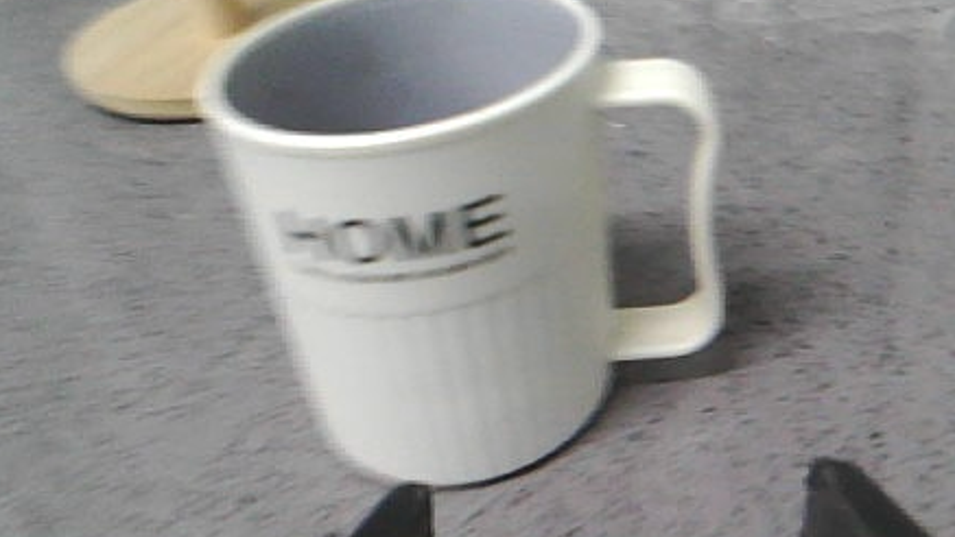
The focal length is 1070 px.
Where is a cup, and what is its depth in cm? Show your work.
Pixel: (479, 228)
Edges: (269, 289), (717, 126)
Size in pixels = √((717 - 269)² + (289 - 126)²) = 477 px
Actual size ≈ 10.7 cm
Distance from the camera = focal length · actual size / size in pixels = 1070 · 10.7 / 477 = 24.0 cm
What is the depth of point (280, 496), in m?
0.265
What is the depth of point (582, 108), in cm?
22.5
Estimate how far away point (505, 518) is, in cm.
25.4
